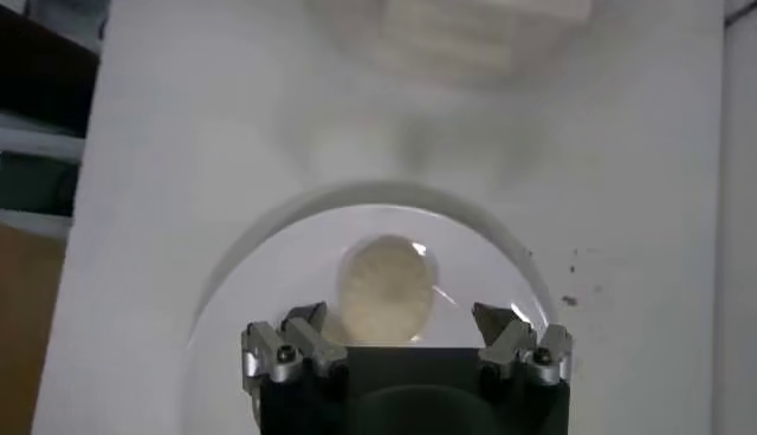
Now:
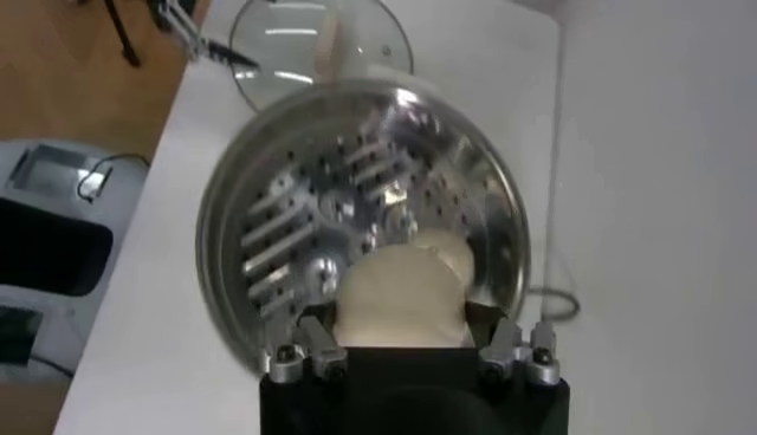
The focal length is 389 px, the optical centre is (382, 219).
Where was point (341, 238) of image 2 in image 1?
out of view
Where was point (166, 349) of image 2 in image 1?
[204, 65]
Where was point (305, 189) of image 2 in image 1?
out of view
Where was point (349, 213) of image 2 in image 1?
out of view
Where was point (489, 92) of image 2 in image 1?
out of view
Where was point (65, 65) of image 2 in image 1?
out of view
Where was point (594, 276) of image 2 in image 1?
out of view
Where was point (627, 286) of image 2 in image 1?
out of view
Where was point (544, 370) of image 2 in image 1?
on the gripper
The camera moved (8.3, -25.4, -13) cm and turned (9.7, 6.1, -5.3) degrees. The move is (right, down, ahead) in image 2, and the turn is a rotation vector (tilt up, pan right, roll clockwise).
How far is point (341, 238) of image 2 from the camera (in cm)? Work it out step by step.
Same point in image 1: out of view, so can't triangulate
Depth ≈ 40.2 cm
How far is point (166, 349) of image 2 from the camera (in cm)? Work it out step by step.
Same point in image 1: (204, 65)
Lens distortion: small
With the camera's turn undone = (204, 65) rotated by (-9.7, -6.1, 5.3) degrees = (175, 114)
Parallax in y = 114 − 349 = -235 px
Pixels from centre = 114 − 219 = -105 px
Depth = (focal length × move down − pixels from centre × move ahead) ÷ parallax = (389 × (-25.4) − (-105) × (-13)) ÷ (-235) = (-9880.6 − 1365) ÷ (-235) = -11245.6 ÷ (-235) = 47.9 cm
